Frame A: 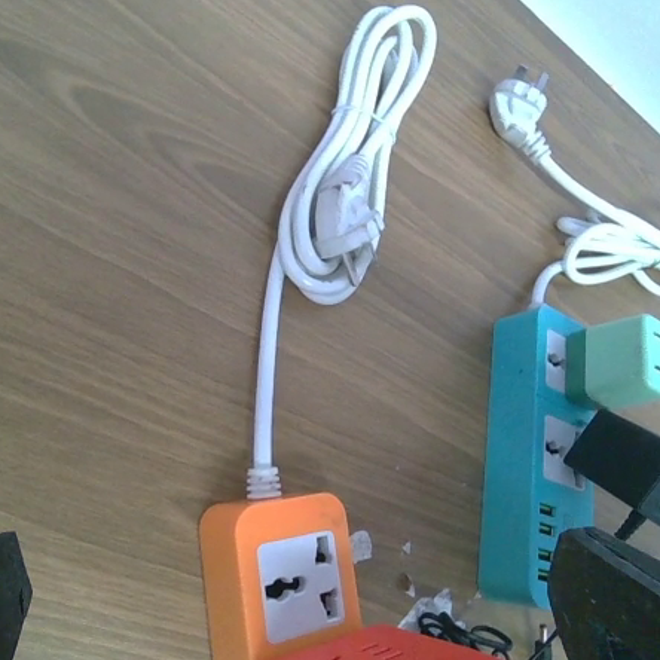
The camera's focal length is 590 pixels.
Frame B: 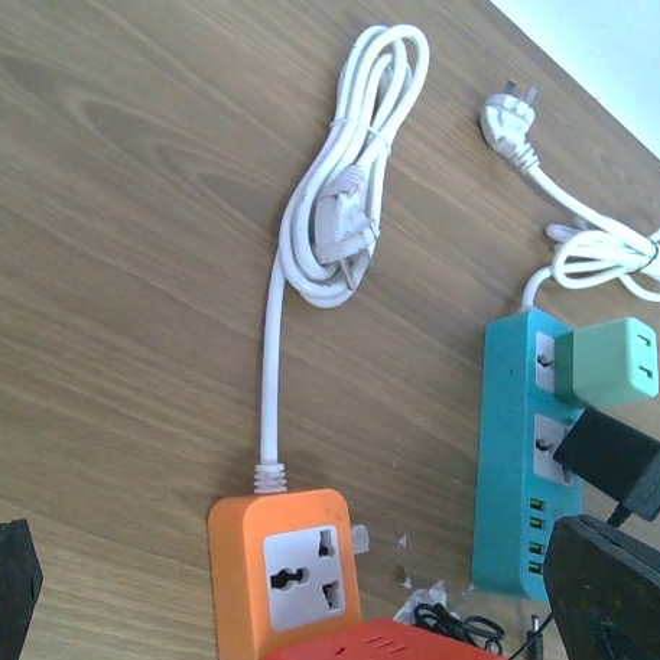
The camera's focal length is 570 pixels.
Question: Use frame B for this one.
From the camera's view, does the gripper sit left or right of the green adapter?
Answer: left

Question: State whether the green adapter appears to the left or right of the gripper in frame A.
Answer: right

